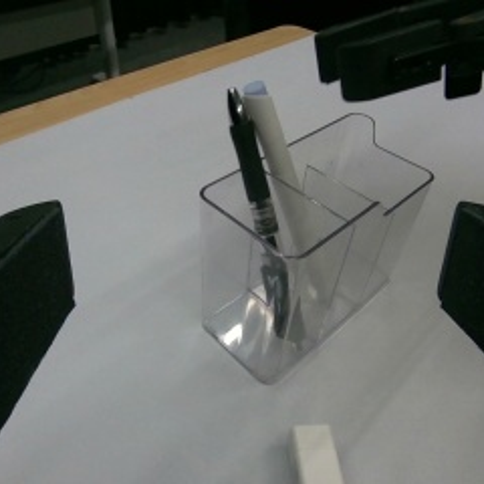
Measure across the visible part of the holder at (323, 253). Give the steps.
Actual size ~ 15.1 cm
Opposite edges: (204, 327), (382, 148)
Size in pixels = sqrt((382 - 204)**2 + (327 - 148)**2) = 252 px
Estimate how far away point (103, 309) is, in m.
0.278
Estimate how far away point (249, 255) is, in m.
0.191
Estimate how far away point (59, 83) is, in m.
1.890
